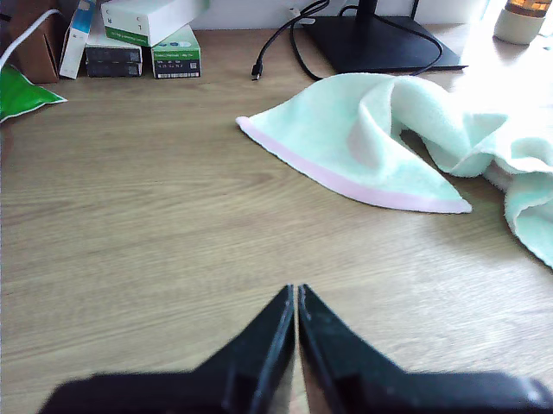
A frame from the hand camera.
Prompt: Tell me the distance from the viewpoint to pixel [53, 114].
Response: Looks like 36.9 centimeters.

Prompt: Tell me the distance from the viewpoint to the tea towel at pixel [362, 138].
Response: 33.3 centimeters from the camera.

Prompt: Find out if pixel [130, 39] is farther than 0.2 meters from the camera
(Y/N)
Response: Y

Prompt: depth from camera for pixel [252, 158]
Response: The depth is 34.2 centimeters.

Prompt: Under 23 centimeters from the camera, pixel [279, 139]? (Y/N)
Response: N

